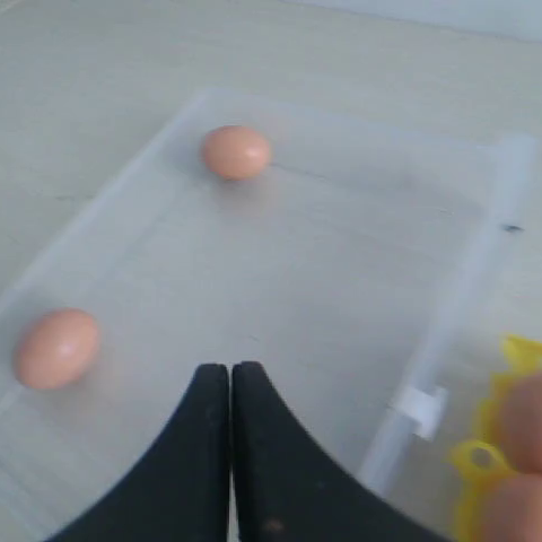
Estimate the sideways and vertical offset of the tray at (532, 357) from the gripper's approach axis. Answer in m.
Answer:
You'd move 0.164 metres to the right and 0.084 metres down.
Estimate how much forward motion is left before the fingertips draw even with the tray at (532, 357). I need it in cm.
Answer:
15.6 centimetres from the fingertips.
